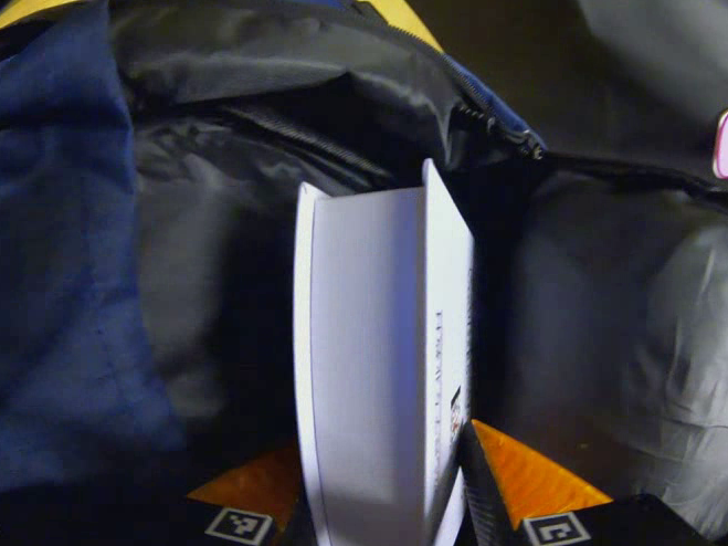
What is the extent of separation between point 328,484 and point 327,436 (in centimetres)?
1.8

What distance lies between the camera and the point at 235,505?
0.065m

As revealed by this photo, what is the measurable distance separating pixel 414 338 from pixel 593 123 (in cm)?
51.4

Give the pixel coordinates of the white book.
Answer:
(383, 381)

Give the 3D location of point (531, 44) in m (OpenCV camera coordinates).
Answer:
(0.180, -0.309, 0.290)

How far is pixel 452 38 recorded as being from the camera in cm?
32.2

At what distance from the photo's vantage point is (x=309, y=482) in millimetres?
78

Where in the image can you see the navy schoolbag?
(8, 260)

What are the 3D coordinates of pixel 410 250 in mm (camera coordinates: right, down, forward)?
(10, -6, 77)

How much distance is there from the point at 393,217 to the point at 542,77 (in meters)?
0.435

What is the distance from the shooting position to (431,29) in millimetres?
315

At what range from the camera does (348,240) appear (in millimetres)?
81

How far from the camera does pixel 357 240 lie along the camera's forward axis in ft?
0.264

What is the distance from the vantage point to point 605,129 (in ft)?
1.255

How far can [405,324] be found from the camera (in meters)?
0.077

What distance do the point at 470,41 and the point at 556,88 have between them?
5.40 inches
